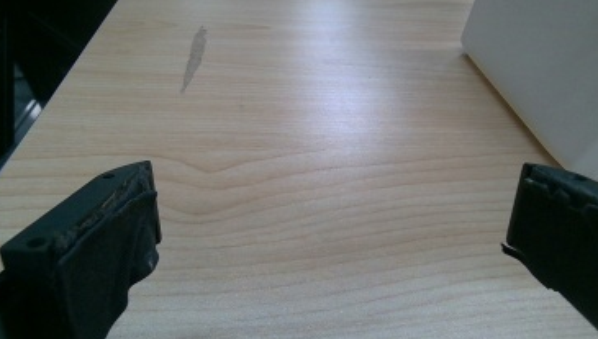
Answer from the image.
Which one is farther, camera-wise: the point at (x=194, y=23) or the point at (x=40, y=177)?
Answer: The point at (x=194, y=23)
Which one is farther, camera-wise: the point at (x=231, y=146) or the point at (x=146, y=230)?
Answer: The point at (x=231, y=146)
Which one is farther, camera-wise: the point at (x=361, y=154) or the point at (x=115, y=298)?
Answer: The point at (x=361, y=154)
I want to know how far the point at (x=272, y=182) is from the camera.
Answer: Roughly 163 mm
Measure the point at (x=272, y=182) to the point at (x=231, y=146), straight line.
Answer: Roughly 32 mm
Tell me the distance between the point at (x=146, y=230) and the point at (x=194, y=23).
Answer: Roughly 237 mm
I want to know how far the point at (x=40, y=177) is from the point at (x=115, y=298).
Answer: Roughly 113 mm
